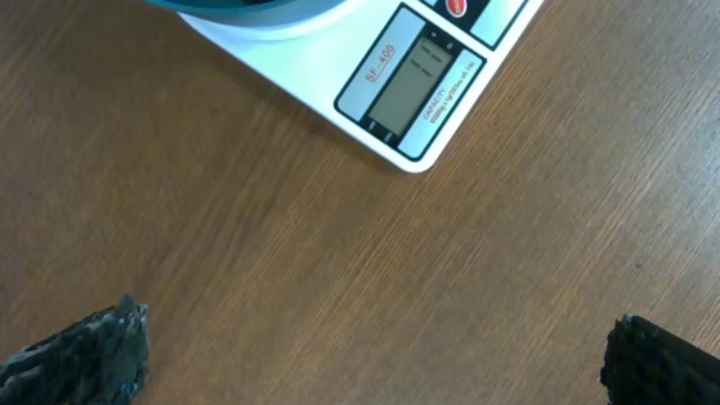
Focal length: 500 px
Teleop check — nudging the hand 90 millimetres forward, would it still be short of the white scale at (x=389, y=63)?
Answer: yes
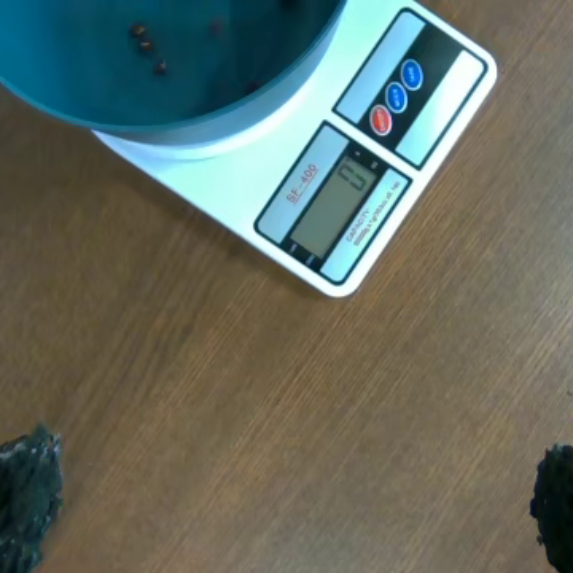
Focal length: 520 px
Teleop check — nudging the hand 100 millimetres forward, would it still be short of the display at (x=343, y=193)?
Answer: yes
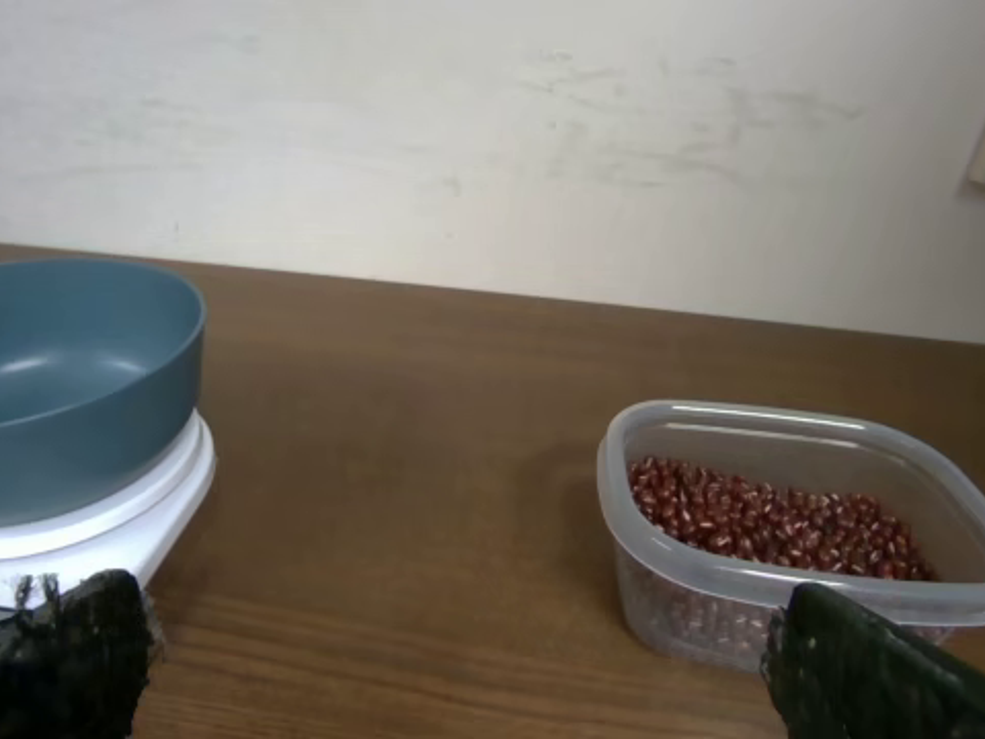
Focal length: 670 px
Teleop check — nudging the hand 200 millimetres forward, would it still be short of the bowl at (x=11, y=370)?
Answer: yes
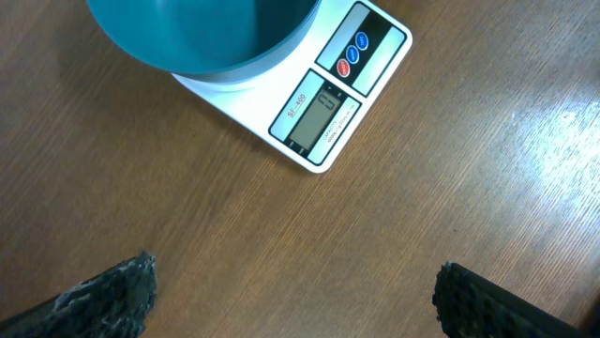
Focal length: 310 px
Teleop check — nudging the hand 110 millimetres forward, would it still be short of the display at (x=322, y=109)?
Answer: yes
